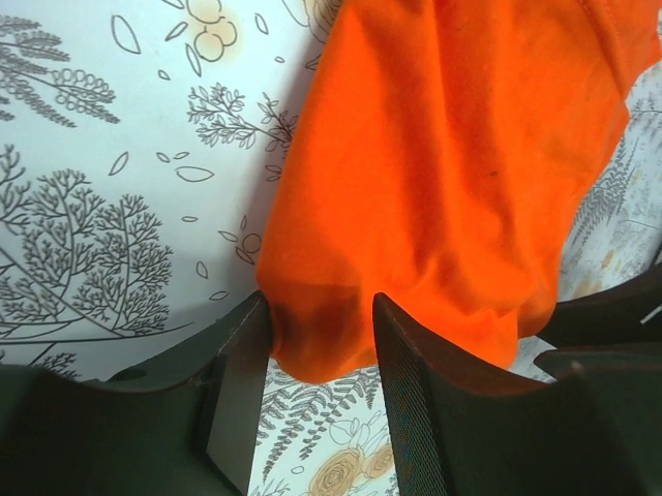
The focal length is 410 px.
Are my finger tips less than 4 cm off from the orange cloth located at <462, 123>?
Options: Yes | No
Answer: No
